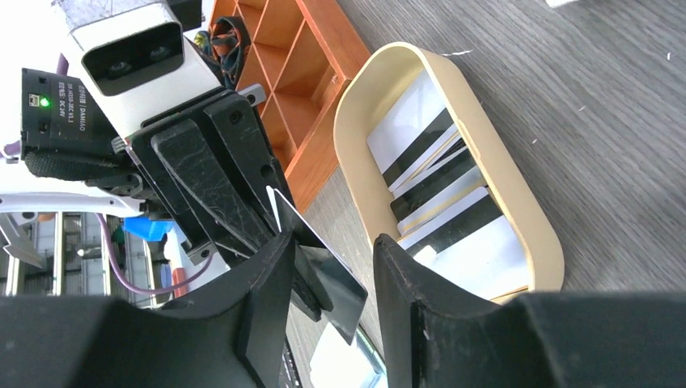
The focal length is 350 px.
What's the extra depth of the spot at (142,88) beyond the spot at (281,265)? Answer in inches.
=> 2.3 inches.
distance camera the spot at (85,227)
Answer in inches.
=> 133.0 inches.
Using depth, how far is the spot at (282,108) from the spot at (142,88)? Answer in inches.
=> 7.1 inches.
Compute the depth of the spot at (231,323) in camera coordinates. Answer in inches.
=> 2.4 inches.
